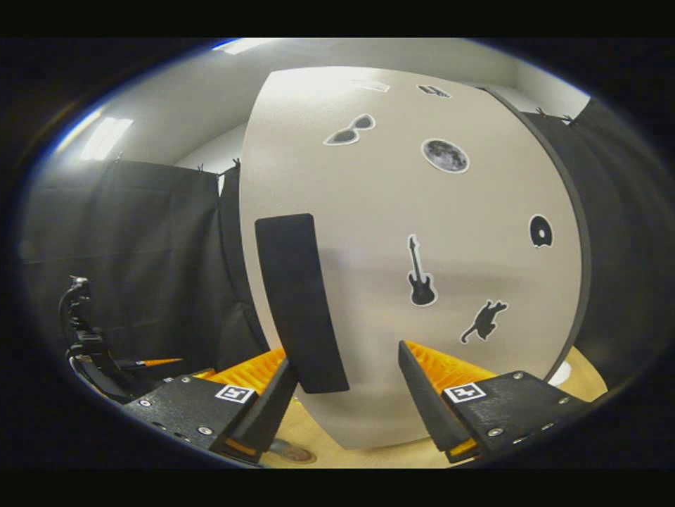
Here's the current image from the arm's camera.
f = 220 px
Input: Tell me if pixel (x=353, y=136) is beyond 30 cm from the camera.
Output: No.
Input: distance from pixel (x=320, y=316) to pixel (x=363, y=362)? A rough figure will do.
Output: 7 cm.
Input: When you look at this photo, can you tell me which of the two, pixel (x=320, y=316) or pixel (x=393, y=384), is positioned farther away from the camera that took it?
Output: Pixel (x=393, y=384).
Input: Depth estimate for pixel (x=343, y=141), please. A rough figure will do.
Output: 14 cm.
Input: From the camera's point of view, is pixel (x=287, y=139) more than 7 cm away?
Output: Yes.
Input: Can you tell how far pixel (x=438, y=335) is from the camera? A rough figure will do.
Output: 14 cm.
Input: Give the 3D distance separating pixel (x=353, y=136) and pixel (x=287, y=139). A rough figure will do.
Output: 5 cm.
